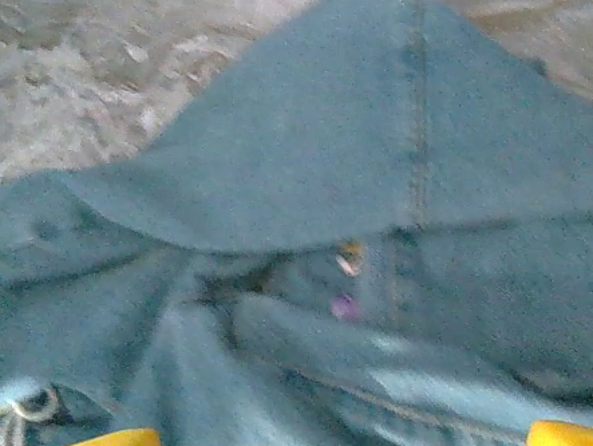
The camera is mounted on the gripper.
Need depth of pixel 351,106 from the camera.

about 12 in

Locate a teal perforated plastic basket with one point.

I don't see the teal perforated plastic basket anywhere in the frame.

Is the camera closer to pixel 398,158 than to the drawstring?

yes

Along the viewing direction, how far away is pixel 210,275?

about 13 in

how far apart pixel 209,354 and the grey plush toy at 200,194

I don't see any grey plush toy in this image.

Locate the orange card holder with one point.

I can't tell, because I don't see any orange card holder.

